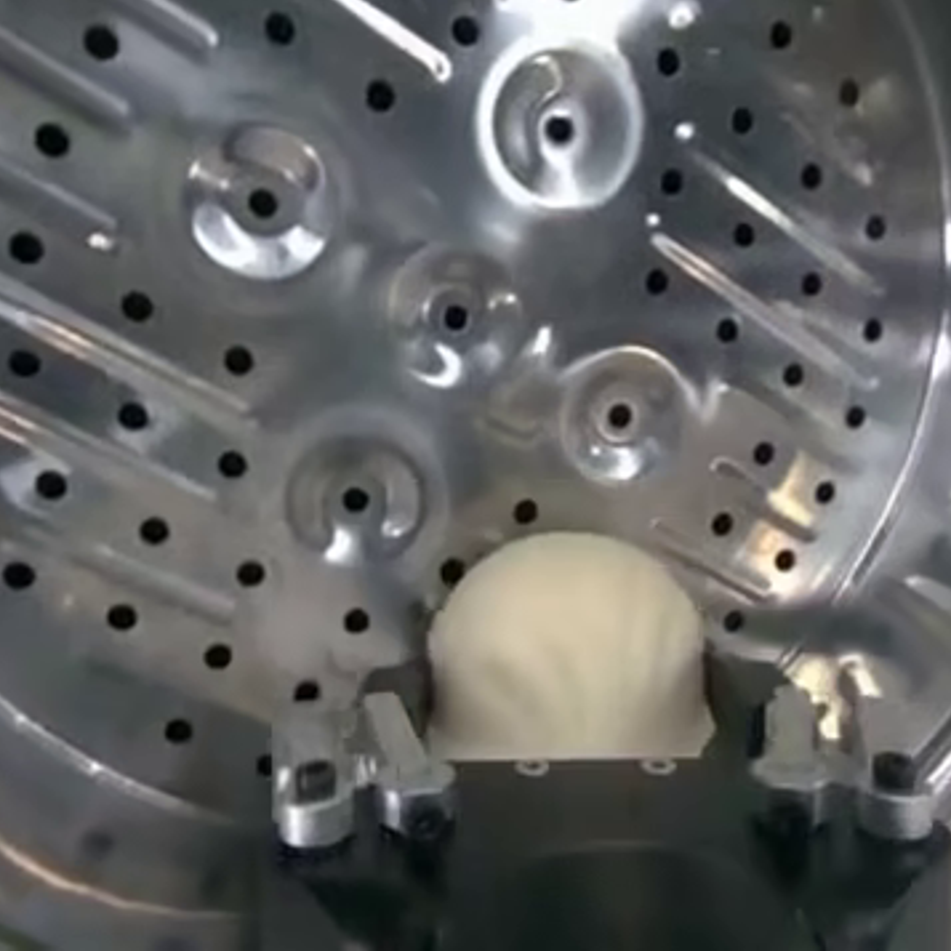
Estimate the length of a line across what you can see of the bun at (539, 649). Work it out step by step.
True size: about 7.0 cm
Edges: (427, 649), (704, 649)
Size in the image = 704 - 427 = 277 px
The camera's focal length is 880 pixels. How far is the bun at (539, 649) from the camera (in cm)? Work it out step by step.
Depth = focal length * true size / size in the image = 880 * 7.0 / 277 = 22.2 cm
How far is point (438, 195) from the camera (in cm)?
20.2
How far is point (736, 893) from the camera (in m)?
0.130
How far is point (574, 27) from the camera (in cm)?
20.2
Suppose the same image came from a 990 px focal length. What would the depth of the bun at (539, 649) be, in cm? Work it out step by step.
Depth = focal length * true size / size in the image = 990 * 7.0 / 277 = 25.0 cm
